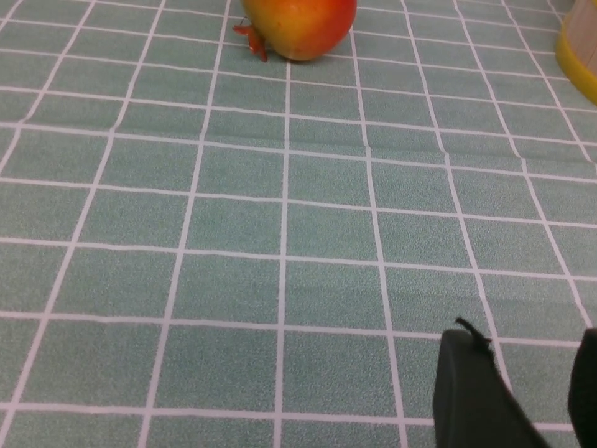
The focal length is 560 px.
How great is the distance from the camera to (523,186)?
0.33 metres

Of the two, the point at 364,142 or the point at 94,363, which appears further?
the point at 364,142

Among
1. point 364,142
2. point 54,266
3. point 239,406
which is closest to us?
point 239,406

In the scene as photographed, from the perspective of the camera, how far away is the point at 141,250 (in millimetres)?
257

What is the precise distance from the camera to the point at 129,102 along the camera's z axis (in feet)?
1.10

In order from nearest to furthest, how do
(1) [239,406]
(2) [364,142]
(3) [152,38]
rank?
(1) [239,406] < (2) [364,142] < (3) [152,38]

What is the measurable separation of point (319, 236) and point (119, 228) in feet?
0.31

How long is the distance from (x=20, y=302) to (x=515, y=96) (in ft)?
1.11

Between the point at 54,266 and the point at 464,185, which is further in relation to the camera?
the point at 464,185

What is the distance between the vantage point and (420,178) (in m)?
0.32

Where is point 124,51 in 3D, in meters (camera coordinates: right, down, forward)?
(-0.115, -0.113, 0.375)

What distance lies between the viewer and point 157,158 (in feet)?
0.99

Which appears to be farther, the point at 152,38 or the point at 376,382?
the point at 152,38

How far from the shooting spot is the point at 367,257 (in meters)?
0.27

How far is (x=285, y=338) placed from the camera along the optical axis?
0.23 metres

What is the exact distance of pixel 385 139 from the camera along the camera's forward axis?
0.34 meters

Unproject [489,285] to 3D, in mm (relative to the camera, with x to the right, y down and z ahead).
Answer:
(92, 30, 270)

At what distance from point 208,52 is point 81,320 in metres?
0.23

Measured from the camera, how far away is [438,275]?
0.886 ft

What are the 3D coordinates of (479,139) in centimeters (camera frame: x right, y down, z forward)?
(11.5, -5.4, 35.6)

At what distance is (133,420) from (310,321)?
8.1cm

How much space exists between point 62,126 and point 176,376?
169 millimetres

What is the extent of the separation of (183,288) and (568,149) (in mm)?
265
